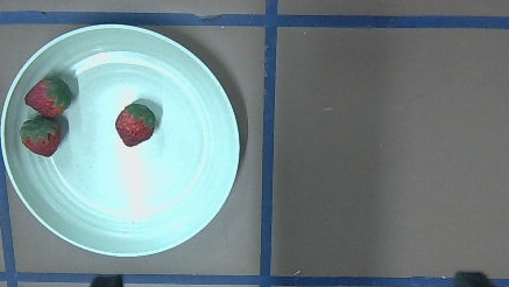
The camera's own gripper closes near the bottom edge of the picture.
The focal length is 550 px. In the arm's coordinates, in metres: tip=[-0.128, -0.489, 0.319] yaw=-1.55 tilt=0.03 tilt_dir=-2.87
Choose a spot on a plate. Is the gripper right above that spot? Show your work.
Plate: at (170, 212)
Where the gripper would land: (266, 110)
Error right in the image: about -0.086 m
Error up in the image: about -0.088 m
Image right, in the arm's axes = (cos(yaw), sin(yaw)) = (cos(-1.55), sin(-1.55)) = (0.021, -1.000)
Image up, in the arm's axes = (-sin(yaw), cos(yaw)) = (1.000, 0.021)
Move = error right * image right + error up * image up = -0.086 * (0.021, -1.000) + (-0.088) * (1.000, 0.021) = (-0.090, 0.084) m
New position = tip + move = (-0.128, -0.489) + (-0.090, 0.084) = (-0.218, -0.405) m
Length of the move = sqrt((-0.090)^2 + 0.084^2) = 0.123 m
Lined up (within 0.02 m)? 0.123 >= 0.02, so no
